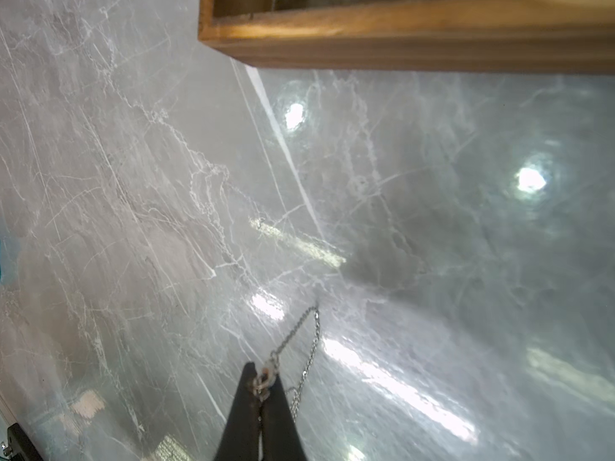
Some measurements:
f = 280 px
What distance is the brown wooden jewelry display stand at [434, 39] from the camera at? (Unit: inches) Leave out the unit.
2.9
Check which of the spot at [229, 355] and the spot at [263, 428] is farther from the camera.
spot at [229, 355]
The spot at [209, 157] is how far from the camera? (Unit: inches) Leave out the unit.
5.5
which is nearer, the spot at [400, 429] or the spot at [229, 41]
spot at [229, 41]
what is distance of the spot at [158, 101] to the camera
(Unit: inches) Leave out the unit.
5.8
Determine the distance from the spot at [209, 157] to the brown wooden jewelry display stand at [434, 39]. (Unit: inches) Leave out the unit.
4.2
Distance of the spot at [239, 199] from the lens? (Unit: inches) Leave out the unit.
5.5
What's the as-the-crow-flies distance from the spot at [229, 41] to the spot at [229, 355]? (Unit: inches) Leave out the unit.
5.7
